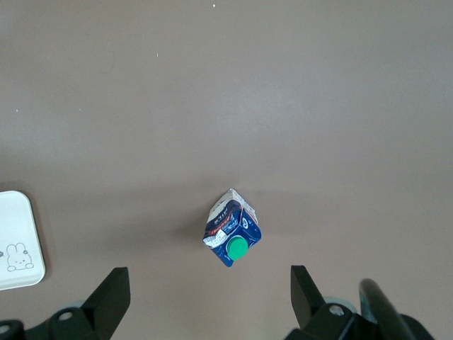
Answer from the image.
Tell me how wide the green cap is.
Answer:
Approx. 3 centimeters
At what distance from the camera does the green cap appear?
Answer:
Approx. 42 centimeters
